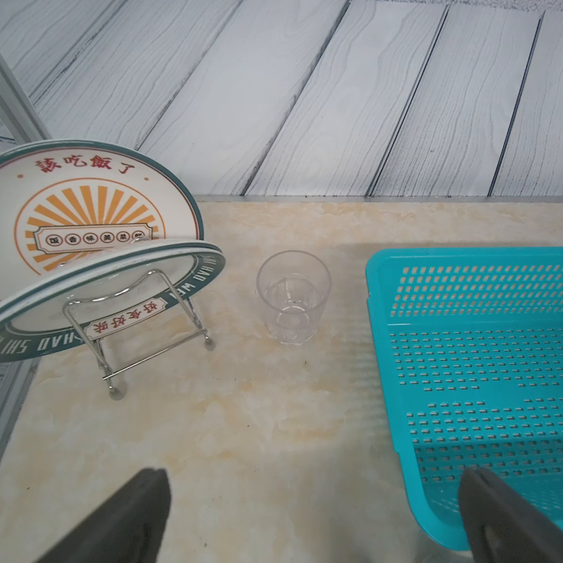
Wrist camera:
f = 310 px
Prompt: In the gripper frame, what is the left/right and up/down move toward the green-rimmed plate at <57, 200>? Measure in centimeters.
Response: It's 21.2 centimeters to the left and 3.5 centimeters up in the gripper's frame.

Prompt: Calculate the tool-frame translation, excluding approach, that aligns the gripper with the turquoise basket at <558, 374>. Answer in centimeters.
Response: Aligning the claw with the turquoise basket at <558, 374> in the gripper frame takes 32.0 centimeters to the right and 17.2 centimeters down.

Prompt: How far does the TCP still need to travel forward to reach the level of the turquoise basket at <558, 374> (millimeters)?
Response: About 250 millimeters.

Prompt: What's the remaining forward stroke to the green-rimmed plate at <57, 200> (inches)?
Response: 8.4 inches along the approach axis.

